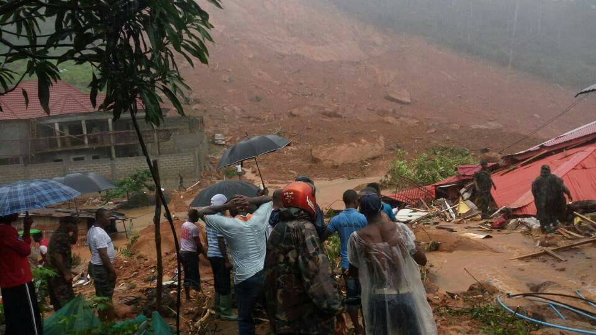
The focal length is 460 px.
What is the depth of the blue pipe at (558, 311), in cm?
491.0
